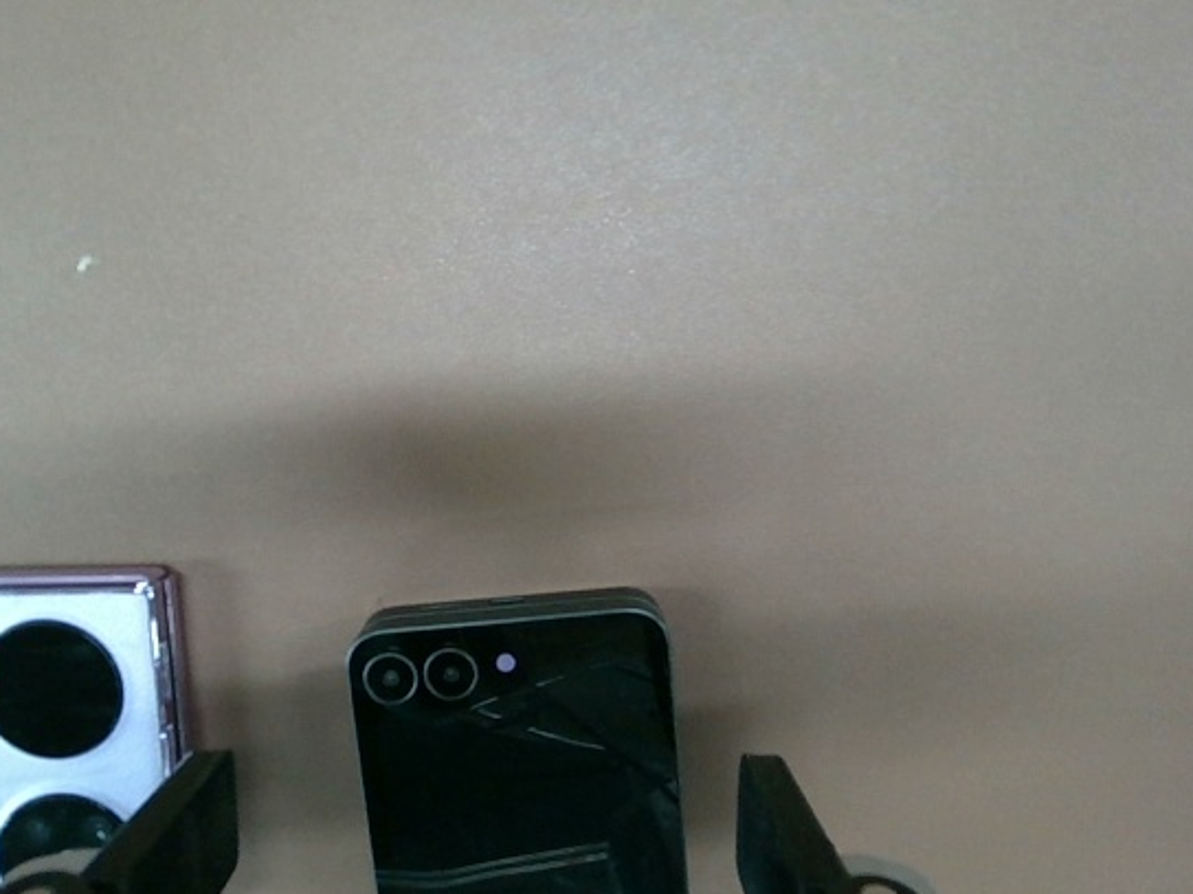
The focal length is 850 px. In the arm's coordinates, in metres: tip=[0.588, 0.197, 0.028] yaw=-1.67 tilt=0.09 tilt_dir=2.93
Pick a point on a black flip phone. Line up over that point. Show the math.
Black flip phone: pixel (517, 778)
Spot straight below the gripper: (497, 714)
Gap right in the picture ~ 0.004 m
Gap up in the picture ~ -0.016 m
Picture right, in the arm's axes = (cos(yaw), sin(yaw)) = (cos(-1.67), sin(-1.67)) = (-0.099, -0.995)
Picture up, in the arm's axes = (-sin(yaw), cos(yaw)) = (0.995, -0.099)
Move = gap right * picture right + gap up * picture up = 0.004 * (-0.099, -0.995) + (-0.016) * (0.995, -0.099) = (-0.016, -0.002) m
Target = tip + move = (0.588, 0.197) + (-0.016, -0.002) = (0.572, 0.195) m
Distance to move = sqrt((-0.016)**2 + (-0.002)**2) = 0.016 m
Lined up to begin with (within 0.02 m)? 0.016 < 0.02, so yes
